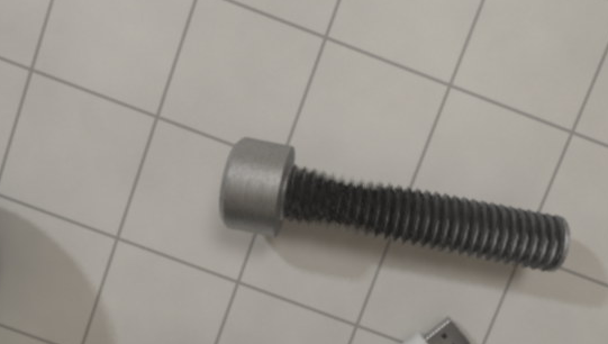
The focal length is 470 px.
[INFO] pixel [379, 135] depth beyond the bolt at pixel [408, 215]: 0.024 metres
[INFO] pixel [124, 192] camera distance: 0.182 metres
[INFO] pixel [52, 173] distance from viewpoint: 0.185 metres
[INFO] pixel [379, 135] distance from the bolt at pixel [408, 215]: 0.037 metres
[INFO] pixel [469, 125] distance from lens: 0.168 metres
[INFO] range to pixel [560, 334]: 0.167 metres
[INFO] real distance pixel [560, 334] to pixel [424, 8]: 0.130 metres
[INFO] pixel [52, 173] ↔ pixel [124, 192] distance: 0.027 metres
